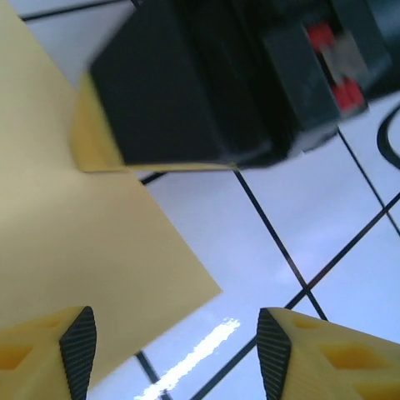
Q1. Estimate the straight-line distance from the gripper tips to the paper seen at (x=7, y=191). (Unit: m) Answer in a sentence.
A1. I estimate 0.095 meters.

